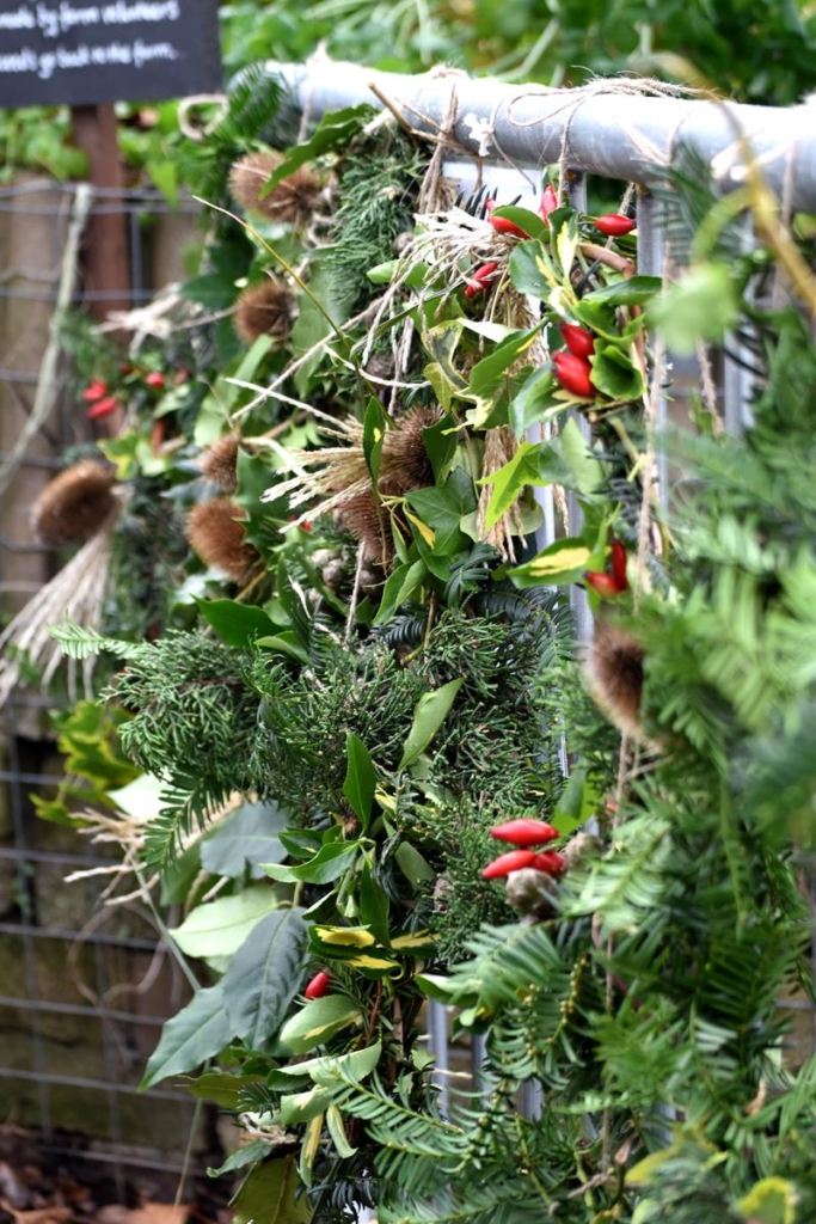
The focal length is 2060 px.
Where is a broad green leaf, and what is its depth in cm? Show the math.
Location: (265, 977)
Edges: (243, 1040), (289, 910)
Span in the image = √((289 − 243)² + (1040 − 910)²) = 138 px
Real span ≈ 8.9 cm
Depth = focal length × real span / span in the image = 2060 × 8.9 / 138 = 132.9 cm
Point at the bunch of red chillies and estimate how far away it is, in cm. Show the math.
Location: (525, 849)
Edges: (482, 870), (558, 834)
Span in the image = √((558 − 482)² + (870 − 834)²) = 84 px
Real span ≈ 4.3 cm
Depth = focal length × real span / span in the image = 2060 × 4.3 / 84 = 105.5 cm
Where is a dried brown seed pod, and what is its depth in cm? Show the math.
Location: (617, 675)
Edges: (605, 619), (629, 734)
Span in the image = √((629 − 605)² + (734 − 619)²) = 117 px
Real span ≈ 5.5 cm
Depth = focal length × real span / span in the image = 2060 × 5.5 / 117 = 96.8 cm
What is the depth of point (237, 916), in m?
1.428
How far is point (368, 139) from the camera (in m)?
1.486
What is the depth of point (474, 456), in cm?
126.2
